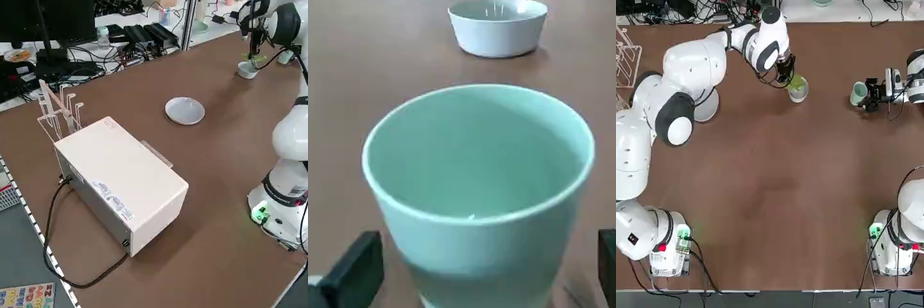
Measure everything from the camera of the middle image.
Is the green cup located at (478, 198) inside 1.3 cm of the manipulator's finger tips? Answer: No
